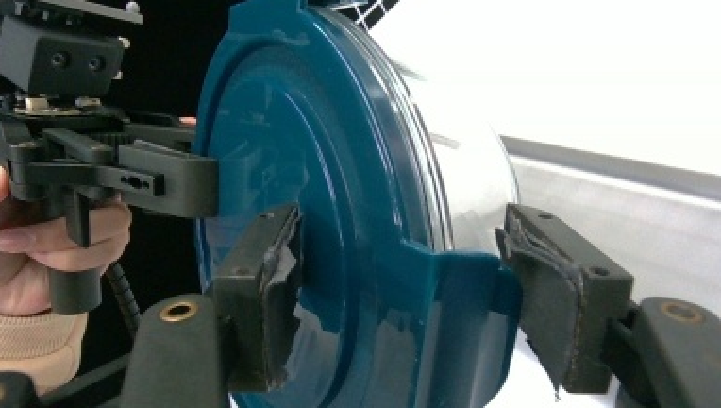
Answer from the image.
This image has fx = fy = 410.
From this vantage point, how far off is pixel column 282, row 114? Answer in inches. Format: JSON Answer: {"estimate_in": 4.3}
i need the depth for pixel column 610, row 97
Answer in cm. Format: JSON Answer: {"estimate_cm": 42.3}
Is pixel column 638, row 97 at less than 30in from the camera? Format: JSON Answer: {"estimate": true}
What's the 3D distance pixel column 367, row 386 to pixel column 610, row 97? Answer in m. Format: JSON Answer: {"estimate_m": 0.451}
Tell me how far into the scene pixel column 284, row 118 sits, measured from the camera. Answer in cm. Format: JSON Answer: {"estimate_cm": 10.7}
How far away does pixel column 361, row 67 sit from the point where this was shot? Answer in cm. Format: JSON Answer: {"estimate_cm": 8.6}
